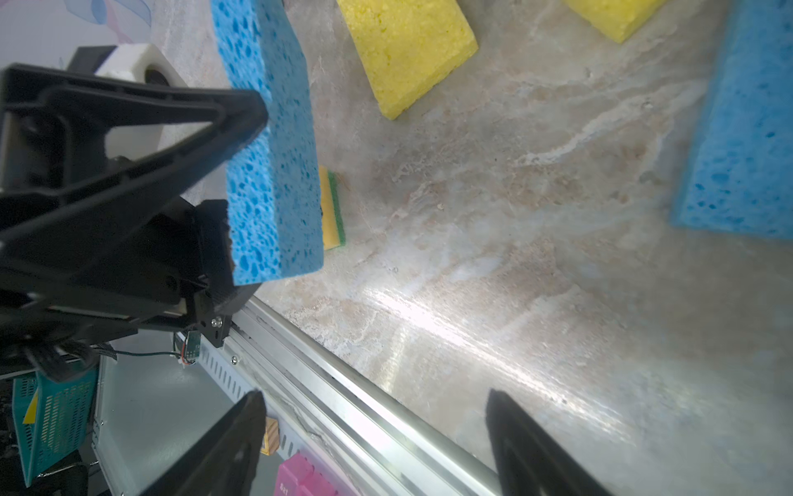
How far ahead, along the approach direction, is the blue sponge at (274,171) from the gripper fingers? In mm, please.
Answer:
Roughly 38 mm ahead of the tips.
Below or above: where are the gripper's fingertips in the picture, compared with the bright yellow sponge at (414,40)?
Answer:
The gripper's fingertips appear below the bright yellow sponge at (414,40) in the picture.
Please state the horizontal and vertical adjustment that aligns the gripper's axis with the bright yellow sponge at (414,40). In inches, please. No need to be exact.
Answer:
You'd move 1 in to the right and 5 in up.
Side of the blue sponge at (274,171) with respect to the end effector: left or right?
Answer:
I'm going with left.
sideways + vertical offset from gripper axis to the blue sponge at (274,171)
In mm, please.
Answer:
The sideways and vertical offset from the gripper's axis to the blue sponge at (274,171) is 39 mm to the left and 66 mm up.
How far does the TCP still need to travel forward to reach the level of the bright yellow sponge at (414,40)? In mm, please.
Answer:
Roughly 183 mm.
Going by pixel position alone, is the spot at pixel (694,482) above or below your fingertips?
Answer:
The spot at pixel (694,482) appears below the fingertips in the picture.
